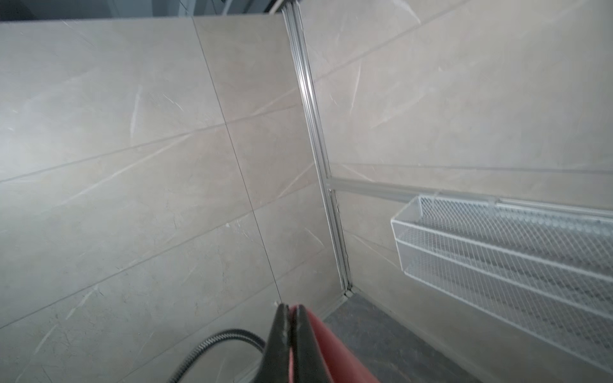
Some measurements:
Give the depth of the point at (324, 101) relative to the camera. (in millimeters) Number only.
672
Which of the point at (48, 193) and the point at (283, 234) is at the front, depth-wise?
point at (48, 193)
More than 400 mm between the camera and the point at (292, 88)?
Yes
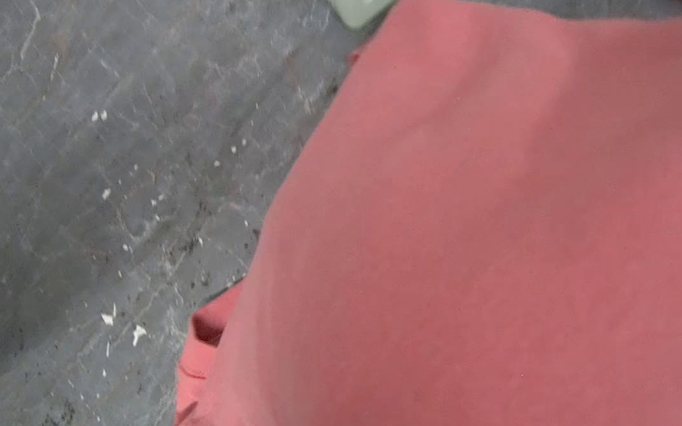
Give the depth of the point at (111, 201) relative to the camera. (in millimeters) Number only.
293
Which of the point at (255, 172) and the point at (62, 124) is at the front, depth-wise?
point at (255, 172)
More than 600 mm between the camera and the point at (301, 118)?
No
